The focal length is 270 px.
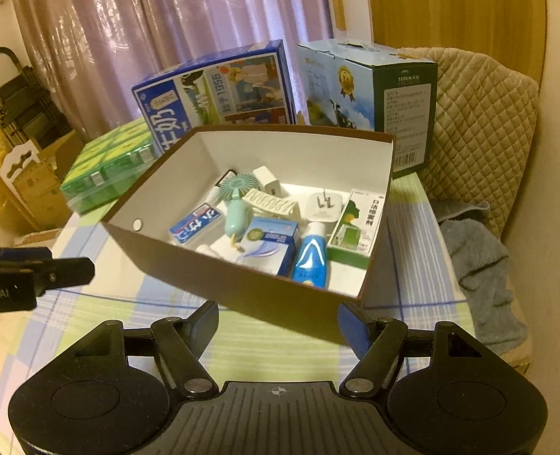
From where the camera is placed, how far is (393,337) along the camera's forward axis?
0.257 feet

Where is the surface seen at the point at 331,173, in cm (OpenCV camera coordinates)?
(8.0, -8.4, 41.9)

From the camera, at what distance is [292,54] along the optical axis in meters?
1.130

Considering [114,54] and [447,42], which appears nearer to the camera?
[447,42]

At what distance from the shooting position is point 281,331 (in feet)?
0.988

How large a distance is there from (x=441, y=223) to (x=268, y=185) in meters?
0.442

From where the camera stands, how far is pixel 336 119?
0.472 metres

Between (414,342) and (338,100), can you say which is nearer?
(414,342)

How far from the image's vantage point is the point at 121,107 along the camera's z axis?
4.472 ft

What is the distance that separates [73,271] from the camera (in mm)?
141

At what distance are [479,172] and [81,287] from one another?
3.018 feet

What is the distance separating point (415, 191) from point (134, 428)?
0.466 m

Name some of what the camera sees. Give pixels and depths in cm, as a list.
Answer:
- fan (237,203): 42.1 cm
- quilted chair (481,133): 49.4 cm
- box (279,291): 22.8 cm
- tube (312,260): 33.5 cm
- grey towel (477,266): 50.9 cm

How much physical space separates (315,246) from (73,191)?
0.557 metres

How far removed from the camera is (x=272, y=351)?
0.286 m

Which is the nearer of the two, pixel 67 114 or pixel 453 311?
pixel 453 311

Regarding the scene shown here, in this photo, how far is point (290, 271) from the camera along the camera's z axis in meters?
0.346

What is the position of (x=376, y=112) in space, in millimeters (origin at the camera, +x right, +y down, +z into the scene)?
(134, -161, 343)
